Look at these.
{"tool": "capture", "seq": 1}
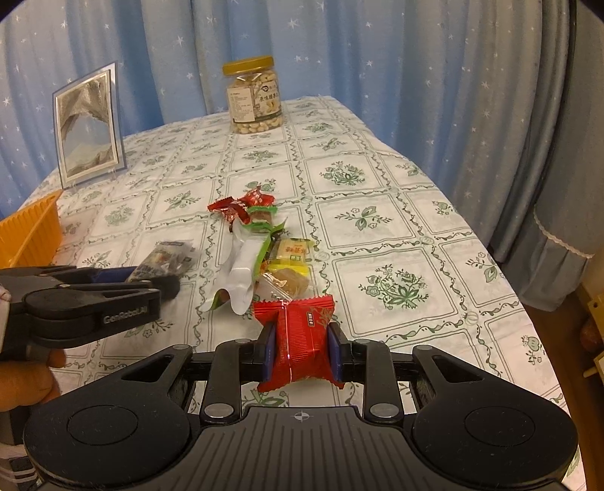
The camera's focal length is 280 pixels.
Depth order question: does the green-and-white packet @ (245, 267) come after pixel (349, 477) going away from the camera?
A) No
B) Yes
B) Yes
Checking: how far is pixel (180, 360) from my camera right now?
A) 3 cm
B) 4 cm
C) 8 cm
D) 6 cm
C) 8 cm
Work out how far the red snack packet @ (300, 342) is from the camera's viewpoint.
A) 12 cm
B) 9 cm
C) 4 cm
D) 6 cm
A) 12 cm
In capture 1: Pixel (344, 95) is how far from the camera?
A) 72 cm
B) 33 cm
A) 72 cm
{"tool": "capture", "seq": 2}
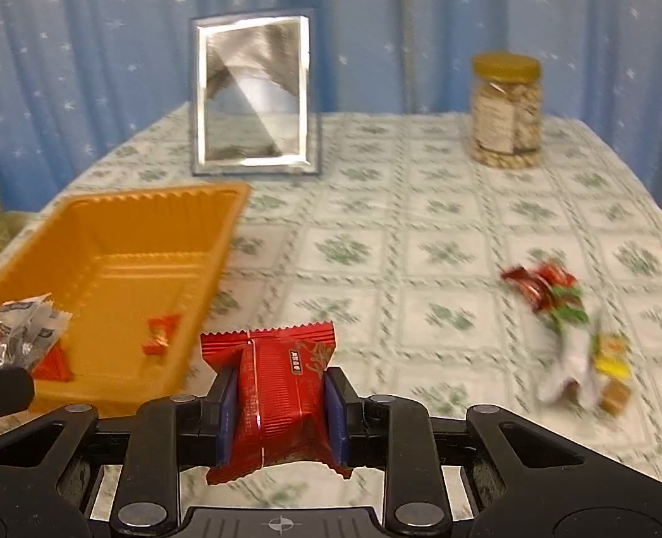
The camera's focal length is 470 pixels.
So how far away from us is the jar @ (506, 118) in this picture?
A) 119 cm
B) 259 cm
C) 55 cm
C) 55 cm
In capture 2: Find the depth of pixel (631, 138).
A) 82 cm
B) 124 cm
A) 82 cm
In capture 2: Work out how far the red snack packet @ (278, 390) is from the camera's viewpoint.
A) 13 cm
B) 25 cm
A) 13 cm
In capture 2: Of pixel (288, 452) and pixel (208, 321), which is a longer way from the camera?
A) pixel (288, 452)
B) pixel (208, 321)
B) pixel (208, 321)
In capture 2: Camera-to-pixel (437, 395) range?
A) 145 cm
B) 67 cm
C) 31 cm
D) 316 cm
C) 31 cm
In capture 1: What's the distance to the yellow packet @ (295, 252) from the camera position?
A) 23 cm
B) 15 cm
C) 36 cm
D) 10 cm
A) 23 cm
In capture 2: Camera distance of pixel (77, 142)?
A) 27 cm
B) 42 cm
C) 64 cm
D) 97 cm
D) 97 cm
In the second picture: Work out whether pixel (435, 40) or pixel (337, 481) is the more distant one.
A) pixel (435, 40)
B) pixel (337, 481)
A) pixel (435, 40)
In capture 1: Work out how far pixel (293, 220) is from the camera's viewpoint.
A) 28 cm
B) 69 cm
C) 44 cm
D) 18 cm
A) 28 cm
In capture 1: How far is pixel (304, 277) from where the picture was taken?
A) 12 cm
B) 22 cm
B) 22 cm
